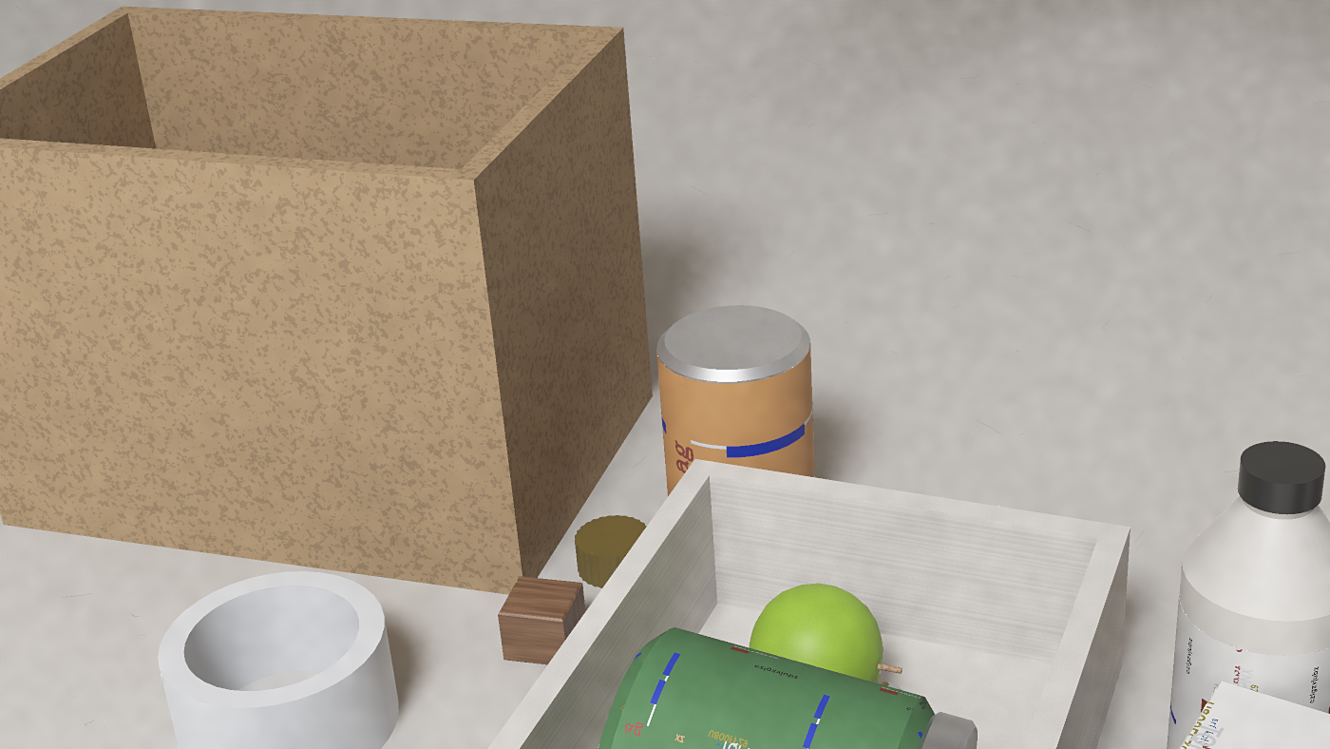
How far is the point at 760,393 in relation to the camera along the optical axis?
2.915 ft

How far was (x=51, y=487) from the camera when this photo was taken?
991 mm

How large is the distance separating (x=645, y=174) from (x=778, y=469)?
19.90 inches

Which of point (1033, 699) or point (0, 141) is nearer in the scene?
point (1033, 699)

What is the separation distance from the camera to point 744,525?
0.878 m

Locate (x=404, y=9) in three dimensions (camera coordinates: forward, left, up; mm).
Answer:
(1749, 240, 335)

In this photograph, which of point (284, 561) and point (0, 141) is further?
point (284, 561)

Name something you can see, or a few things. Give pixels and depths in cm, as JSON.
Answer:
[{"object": "block", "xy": [539, 618], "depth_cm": 86.5}]

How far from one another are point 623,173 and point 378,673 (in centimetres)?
31.6

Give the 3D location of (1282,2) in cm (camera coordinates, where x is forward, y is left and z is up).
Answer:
(161.0, -52.3, 31.5)

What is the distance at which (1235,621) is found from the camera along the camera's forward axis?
703 mm

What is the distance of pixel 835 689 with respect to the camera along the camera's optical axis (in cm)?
65.1

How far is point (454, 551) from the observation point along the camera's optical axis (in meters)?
0.927

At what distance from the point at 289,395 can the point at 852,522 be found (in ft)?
0.905

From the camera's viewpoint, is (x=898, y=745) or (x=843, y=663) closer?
(x=898, y=745)

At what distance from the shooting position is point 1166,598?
0.892 meters

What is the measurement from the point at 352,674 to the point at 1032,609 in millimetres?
297

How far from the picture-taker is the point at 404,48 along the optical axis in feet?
3.344
